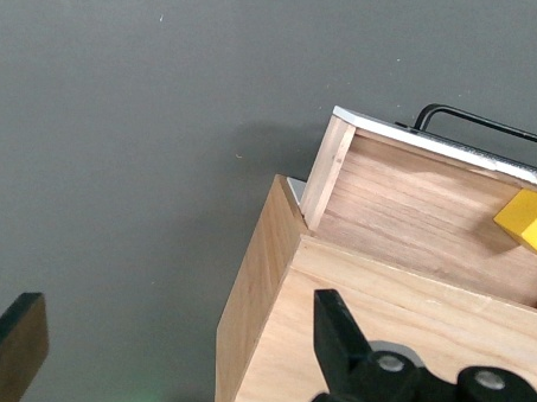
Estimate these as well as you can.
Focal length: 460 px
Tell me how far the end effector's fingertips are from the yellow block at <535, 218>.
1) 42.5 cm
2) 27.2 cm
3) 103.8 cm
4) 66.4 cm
1)

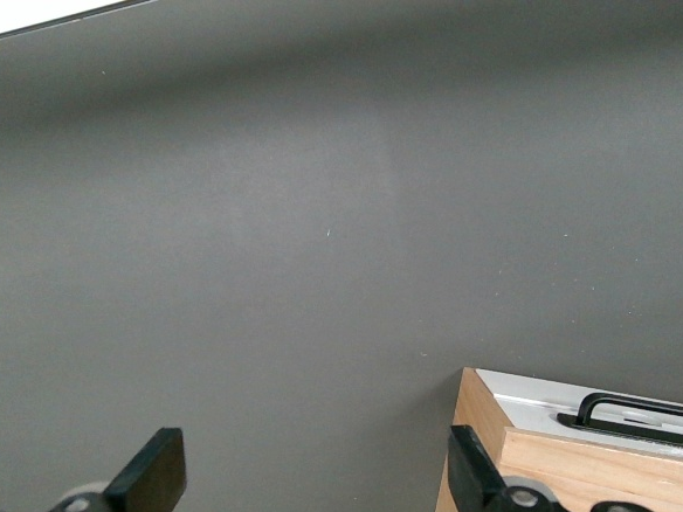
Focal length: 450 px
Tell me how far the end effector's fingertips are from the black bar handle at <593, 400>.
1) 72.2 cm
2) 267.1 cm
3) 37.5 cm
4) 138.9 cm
3)

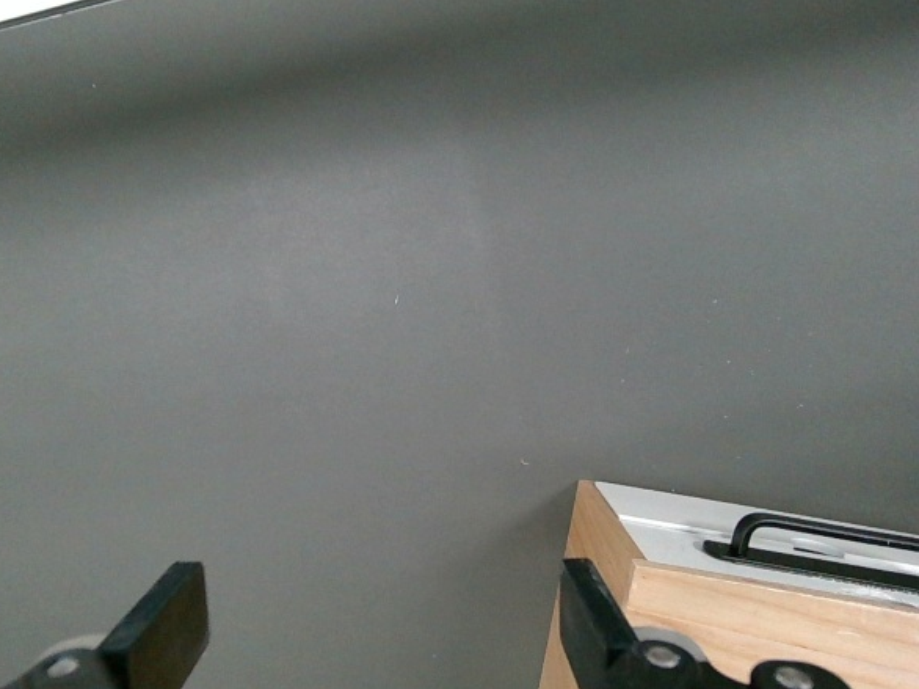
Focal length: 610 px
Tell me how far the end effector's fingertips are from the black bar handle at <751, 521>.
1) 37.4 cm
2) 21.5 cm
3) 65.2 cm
1)

